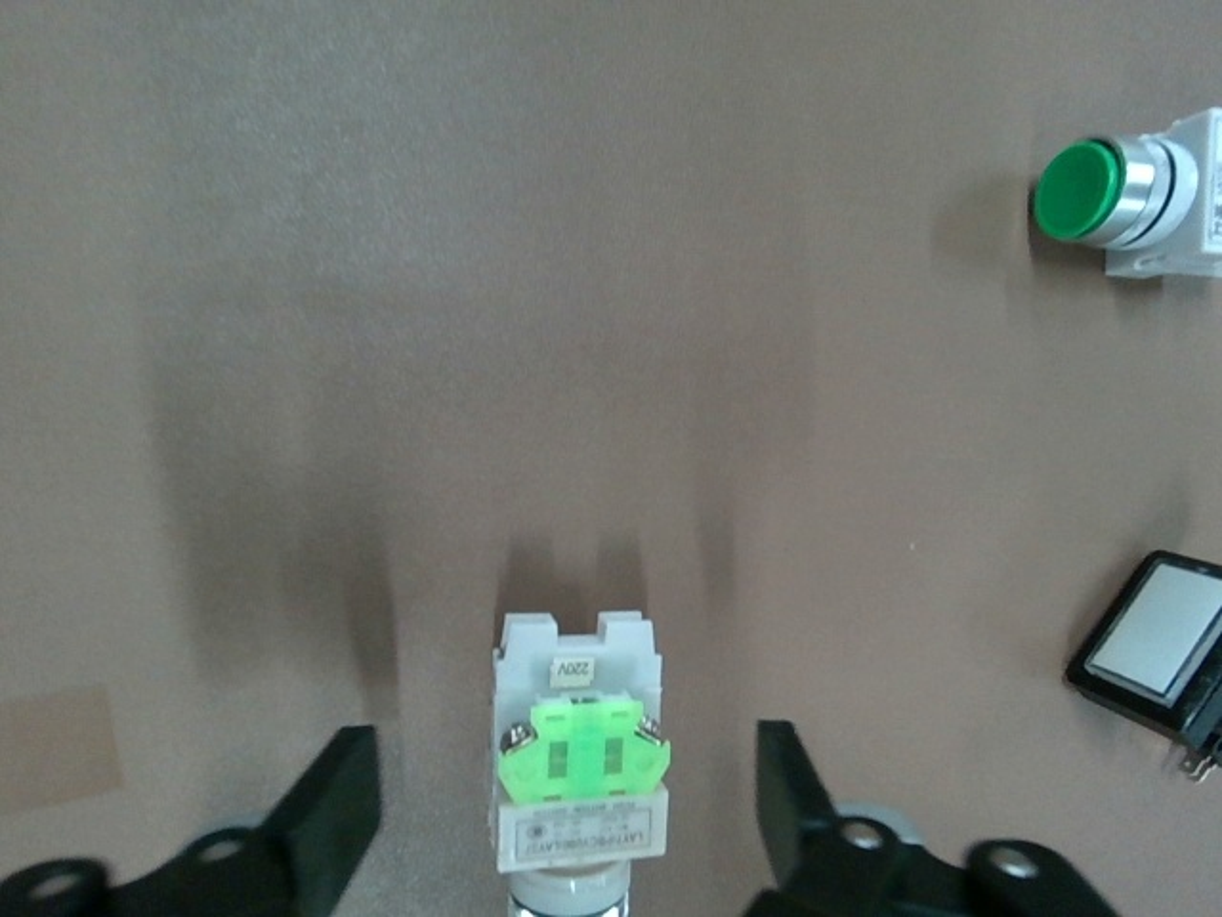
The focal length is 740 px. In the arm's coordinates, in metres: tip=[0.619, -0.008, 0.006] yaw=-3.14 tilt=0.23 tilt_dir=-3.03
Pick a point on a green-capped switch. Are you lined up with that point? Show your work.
Green-capped switch: pixel (583, 749)
Going straight down, the gripper lands at: (570, 746)
Error right in the image ≈ 0.000 m
Error up in the image ≈ 0.004 m
Image right, in the arm's axes = (cos(yaw), sin(yaw)) = (cos(-3.14), sin(-3.14)) = (-1.000, -0.002)
Image up, in the arm's axes = (-sin(yaw), cos(yaw)) = (0.002, -1.000)
Move = error right × image right + error up × image up = 0.000 × (-1.000, -0.002) + 0.004 × (0.002, -1.000) = (0.000, -0.004) m
Goal = tip + move = (0.619, -0.008) + (0.000, -0.004) = (0.619, -0.012) m
Distance to move = √(0.000² + (-0.004)²) = 0.004 m
Lined up (within 0.02 m)? 0.004 < 0.02, so yes
